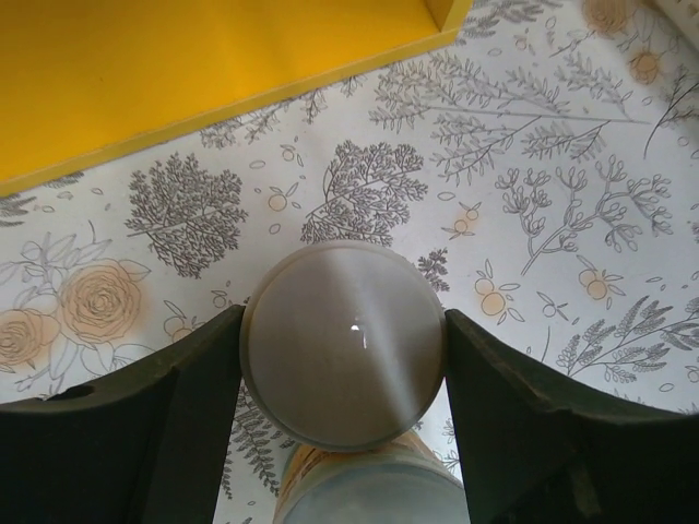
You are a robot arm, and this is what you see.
**Question:** How far from the camera would you say the surface at column 593, row 80 is?
**Answer:** ~0.240 metres

**Question:** How far from the camera would you say the surface at column 175, row 150 is?
**Answer:** ~0.217 metres

**Question:** How far from the camera would you say the surface at column 463, row 326 is?
**Answer:** ~0.125 metres

**Question:** How far from the camera would you say the surface at column 354, row 413 is?
**Answer:** ~0.129 metres

**Question:** How far from the camera would you say the surface at column 679, row 249 is?
**Answer:** ~0.230 metres

**Question:** How far from the camera would you say the surface at column 524, row 33 is?
**Answer:** ~0.240 metres

**Question:** camera to the surface at column 547, row 27 distance pls
**Answer:** ~0.242 metres

**Question:** Judging from the image, how far is the surface at column 679, row 249 from the surface at column 354, row 413?
**Answer:** ~0.213 metres

